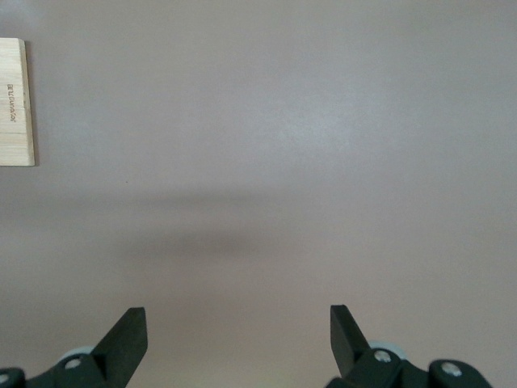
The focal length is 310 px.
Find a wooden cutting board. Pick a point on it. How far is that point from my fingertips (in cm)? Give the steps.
Where the fingertips would meet: pixel (239, 309), depth ~ 16.4 cm
Wooden cutting board: pixel (17, 149), depth ~ 60.1 cm
Ahead = object depth - fingertip depth = 60.1 - 16.4 = 43.7 cm
Right of the fingertips ~ -46.2 cm
Down from the fingertips ~ -14.9 cm
Straight-line distance = sqrt(ahead**2 + right**2 + down**2) = sqrt(43.7**2 + (-46.2)**2 + (-14.9)**2) = 65.3 cm
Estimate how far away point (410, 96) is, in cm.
58.9
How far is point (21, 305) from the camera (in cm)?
66.9
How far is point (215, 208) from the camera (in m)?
0.629
